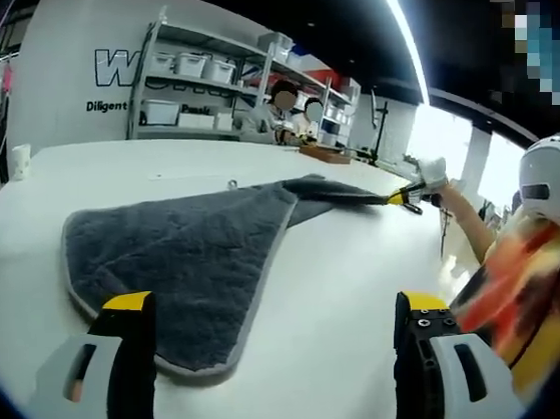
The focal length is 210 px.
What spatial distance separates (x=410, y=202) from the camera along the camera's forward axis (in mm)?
503

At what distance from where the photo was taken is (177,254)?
21.6 cm

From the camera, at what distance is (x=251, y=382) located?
0.12 m

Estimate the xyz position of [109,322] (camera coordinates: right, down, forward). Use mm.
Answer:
(-74, 51, 61)

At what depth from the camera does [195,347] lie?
0.13m

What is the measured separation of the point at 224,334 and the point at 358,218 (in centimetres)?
42.3

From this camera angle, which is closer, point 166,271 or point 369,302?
point 166,271

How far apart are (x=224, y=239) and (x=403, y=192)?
1.598ft

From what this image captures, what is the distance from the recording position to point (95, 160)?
0.46 meters

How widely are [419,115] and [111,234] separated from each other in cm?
656.6

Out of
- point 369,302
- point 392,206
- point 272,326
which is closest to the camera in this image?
point 272,326

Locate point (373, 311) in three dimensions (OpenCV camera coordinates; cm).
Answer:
(11.1, 12.2, 21.5)

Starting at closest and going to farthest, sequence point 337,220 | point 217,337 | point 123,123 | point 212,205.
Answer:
point 217,337 → point 212,205 → point 337,220 → point 123,123

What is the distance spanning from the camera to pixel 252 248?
26.9 centimetres

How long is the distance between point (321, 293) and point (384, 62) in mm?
4885

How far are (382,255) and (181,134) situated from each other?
2.75 m

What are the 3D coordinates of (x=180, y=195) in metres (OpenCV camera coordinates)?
(-0.193, -0.026, 0.382)

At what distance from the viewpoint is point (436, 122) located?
14.056ft

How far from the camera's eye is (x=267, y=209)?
1.226ft

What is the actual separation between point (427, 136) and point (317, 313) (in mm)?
6247

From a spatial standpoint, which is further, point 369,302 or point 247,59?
point 247,59

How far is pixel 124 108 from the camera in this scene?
1773mm

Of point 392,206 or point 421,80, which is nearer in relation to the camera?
point 392,206
